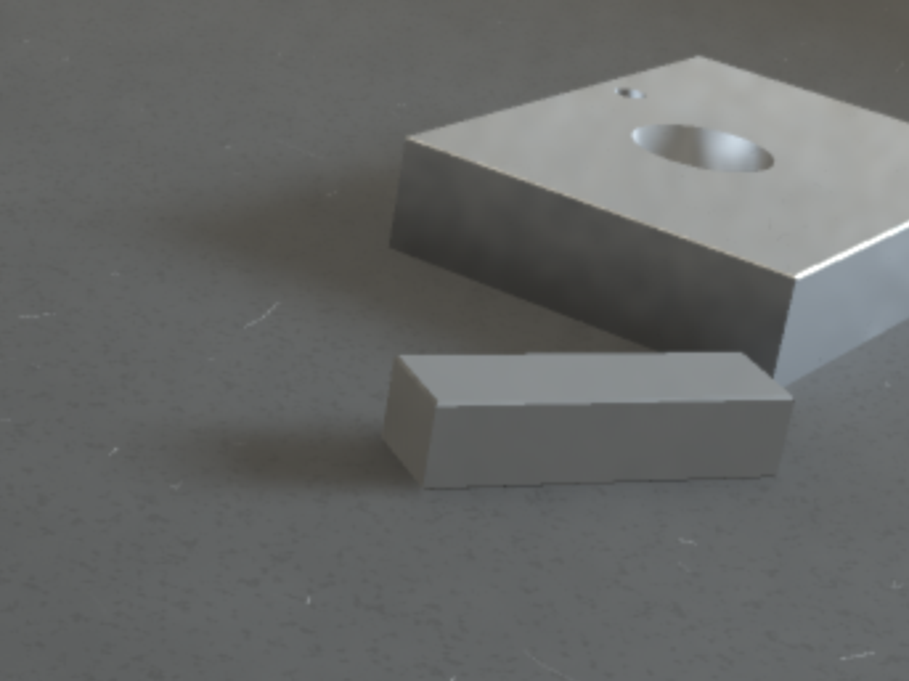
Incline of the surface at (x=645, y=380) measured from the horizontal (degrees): 0
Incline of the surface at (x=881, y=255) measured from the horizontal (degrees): 89
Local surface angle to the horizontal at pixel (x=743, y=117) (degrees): 0
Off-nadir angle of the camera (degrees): 68
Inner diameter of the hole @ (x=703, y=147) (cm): 4.4
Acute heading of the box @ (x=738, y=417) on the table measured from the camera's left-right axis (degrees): 22
